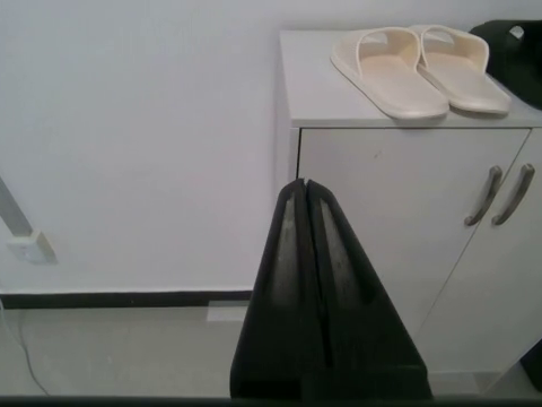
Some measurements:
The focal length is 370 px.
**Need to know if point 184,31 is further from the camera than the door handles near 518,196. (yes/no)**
Yes

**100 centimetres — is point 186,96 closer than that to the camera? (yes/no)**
Yes

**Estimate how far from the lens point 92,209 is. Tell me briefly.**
In this image, the depth of point 92,209 is roughly 0.848 metres.

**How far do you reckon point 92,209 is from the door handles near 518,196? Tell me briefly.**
Between point 92,209 and the door handles near 518,196, the distance is 0.830 metres.

